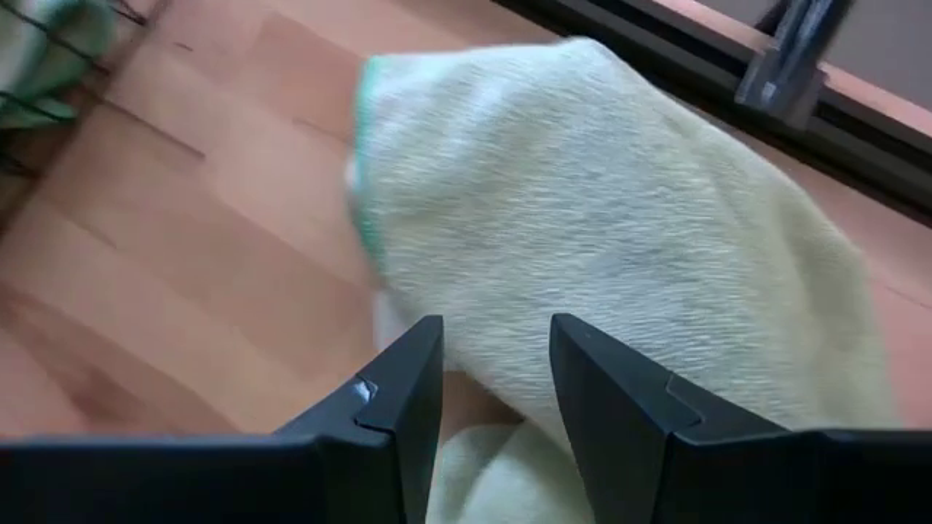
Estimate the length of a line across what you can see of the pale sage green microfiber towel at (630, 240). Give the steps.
True size ≈ 14.7 cm
Edge pixels: (374, 260), (830, 225)
Apparent size = √((830 - 374)² + (260 - 225)²) = 457 px
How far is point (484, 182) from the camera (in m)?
0.14
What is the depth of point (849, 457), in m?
0.04
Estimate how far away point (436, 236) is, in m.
0.15
